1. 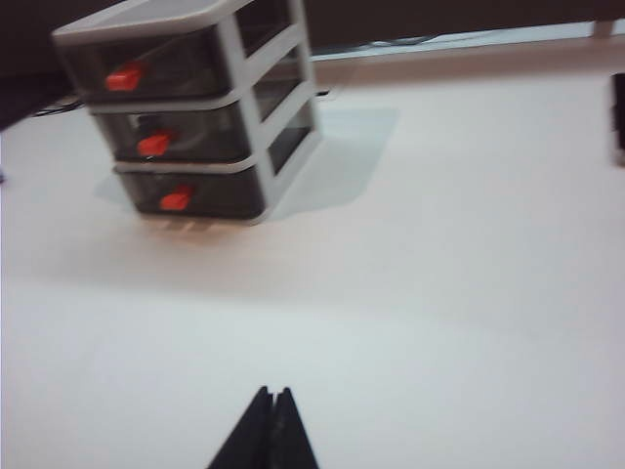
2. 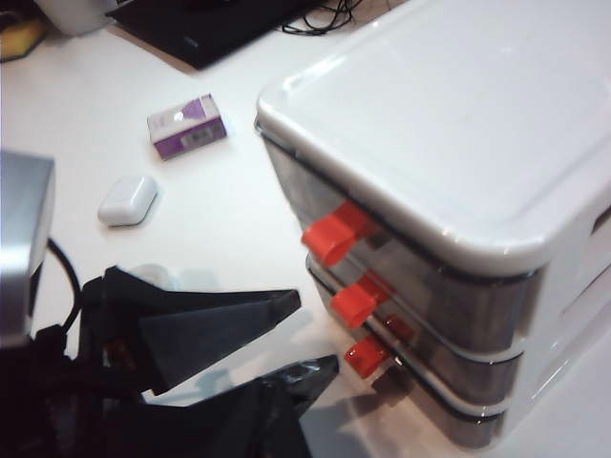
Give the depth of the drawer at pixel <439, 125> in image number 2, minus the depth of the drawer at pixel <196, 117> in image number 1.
-16.3 cm.
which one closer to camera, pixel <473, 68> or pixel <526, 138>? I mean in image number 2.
Pixel <526, 138>.
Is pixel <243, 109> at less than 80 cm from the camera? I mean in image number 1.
Yes.
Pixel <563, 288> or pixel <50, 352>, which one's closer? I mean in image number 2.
Pixel <563, 288>.
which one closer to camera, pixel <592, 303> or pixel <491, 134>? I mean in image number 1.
Pixel <592, 303>.
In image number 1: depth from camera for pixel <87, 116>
65.5 cm.
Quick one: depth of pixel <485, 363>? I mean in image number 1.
22.8 cm.
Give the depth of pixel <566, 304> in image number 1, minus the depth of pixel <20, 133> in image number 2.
-33.7 cm.
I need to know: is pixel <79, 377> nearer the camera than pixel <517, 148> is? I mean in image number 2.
No.
